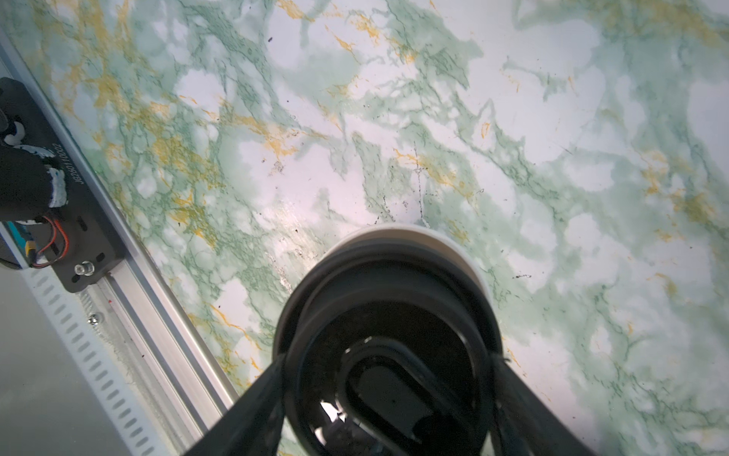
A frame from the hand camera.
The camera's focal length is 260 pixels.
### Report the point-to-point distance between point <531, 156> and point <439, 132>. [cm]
8 centimeters

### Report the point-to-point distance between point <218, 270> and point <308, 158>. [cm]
13 centimeters

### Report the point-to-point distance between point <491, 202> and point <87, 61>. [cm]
39 centimeters

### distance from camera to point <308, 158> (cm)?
23 centimeters

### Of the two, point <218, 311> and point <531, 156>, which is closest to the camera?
Point <531, 156>

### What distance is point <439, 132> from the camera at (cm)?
21 centimeters

